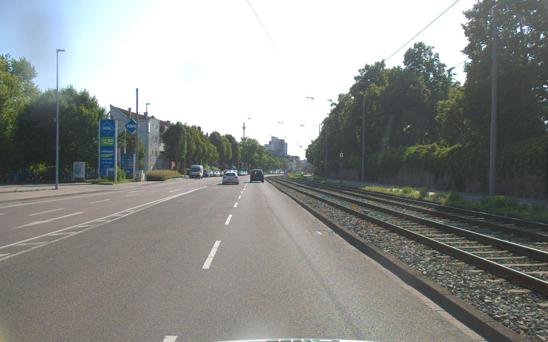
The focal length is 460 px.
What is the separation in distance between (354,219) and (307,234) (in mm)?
4245

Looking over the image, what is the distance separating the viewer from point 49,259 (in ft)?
25.9

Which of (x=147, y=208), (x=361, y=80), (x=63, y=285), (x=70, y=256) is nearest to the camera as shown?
(x=63, y=285)

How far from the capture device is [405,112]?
54.2 meters

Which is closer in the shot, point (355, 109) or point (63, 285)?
point (63, 285)

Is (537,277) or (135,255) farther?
(135,255)

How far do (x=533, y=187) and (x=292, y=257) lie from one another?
67.6 feet

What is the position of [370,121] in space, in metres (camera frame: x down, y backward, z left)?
(-6.65, -68.42, -13.61)

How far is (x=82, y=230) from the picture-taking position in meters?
11.6

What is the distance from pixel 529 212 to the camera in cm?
1574

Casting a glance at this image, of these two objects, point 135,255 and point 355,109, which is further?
point 355,109

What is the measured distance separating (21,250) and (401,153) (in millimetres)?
39157

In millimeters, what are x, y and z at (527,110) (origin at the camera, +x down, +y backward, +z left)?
(-3295, -27377, -14773)

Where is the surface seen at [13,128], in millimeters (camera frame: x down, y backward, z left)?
(-5399, -64973, 37384)

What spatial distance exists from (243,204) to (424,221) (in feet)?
28.9

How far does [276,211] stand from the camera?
17.7 m

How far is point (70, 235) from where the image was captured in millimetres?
10810

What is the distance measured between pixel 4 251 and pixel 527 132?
86.5ft

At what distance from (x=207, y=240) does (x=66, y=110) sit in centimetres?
5169

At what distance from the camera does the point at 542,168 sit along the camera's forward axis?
23.1 metres

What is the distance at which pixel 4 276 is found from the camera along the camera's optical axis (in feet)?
21.6

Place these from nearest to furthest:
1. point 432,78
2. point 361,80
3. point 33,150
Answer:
point 33,150
point 432,78
point 361,80

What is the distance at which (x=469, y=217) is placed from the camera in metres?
16.5
